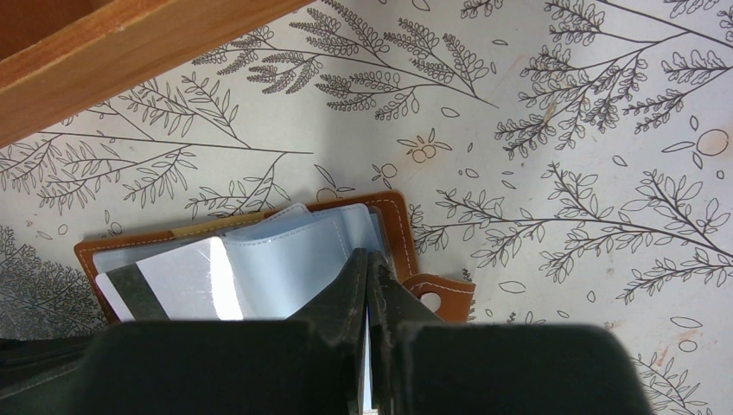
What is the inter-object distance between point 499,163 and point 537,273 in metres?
0.048

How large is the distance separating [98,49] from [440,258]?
0.427 ft

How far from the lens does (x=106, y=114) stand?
15.5 cm

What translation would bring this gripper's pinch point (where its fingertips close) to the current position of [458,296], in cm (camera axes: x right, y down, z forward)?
(3.7, 1.7, 0.3)

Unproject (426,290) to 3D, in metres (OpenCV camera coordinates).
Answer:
(0.023, 0.032, 0.153)

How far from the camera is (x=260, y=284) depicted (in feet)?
0.490

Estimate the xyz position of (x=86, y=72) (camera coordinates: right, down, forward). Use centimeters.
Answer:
(-8.6, -4.3, 11.3)

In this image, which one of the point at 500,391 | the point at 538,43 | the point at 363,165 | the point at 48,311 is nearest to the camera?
the point at 500,391

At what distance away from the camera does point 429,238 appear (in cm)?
15.0

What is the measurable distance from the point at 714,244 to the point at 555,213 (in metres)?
0.056

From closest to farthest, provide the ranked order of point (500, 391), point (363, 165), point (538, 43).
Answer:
point (500, 391) → point (538, 43) → point (363, 165)

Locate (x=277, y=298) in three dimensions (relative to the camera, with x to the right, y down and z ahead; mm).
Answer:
(-37, 35, 150)

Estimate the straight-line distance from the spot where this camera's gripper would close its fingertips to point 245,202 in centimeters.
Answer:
5.7

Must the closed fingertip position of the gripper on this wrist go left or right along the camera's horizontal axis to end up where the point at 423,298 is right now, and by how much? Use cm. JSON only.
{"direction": "right", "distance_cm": 2.3}

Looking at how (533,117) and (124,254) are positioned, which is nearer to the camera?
(533,117)

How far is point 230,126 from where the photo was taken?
5.82 inches

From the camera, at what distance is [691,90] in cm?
11.8

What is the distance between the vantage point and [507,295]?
0.152 meters

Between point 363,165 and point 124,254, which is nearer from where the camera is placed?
point 363,165

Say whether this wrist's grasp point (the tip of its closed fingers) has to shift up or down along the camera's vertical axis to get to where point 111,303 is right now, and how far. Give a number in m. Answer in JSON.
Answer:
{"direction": "down", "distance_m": 0.021}

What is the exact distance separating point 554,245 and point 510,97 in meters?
0.059

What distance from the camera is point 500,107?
0.425ft

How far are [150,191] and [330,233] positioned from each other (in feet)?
0.280

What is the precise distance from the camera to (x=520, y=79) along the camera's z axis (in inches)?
4.94

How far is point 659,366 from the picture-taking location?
0.499 ft

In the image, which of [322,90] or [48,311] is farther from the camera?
[48,311]

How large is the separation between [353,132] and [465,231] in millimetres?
58
